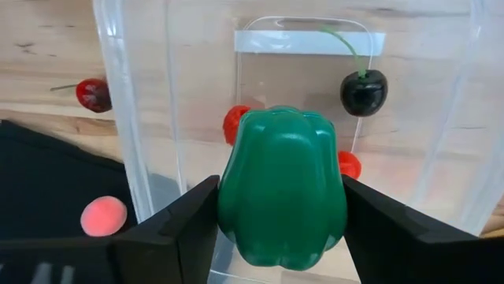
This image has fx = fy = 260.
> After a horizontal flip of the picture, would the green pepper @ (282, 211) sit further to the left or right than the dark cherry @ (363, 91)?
Right
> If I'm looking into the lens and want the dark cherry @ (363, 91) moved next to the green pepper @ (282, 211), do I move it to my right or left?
Right
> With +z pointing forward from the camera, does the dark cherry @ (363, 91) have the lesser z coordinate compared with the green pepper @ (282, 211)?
No
